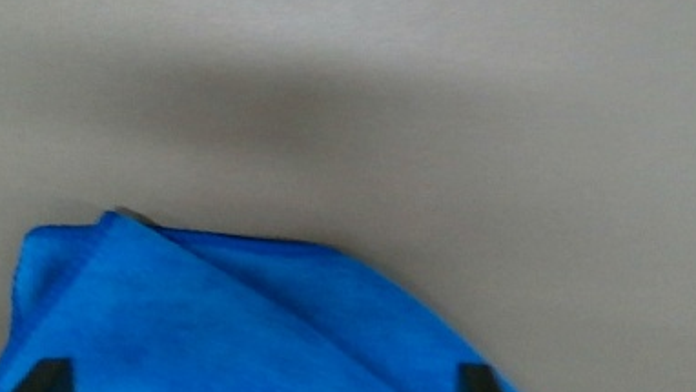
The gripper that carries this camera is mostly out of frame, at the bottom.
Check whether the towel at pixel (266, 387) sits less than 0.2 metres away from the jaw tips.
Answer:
Yes
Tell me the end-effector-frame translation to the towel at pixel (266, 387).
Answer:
0.008 metres left, 0.056 metres down, 0.108 metres forward
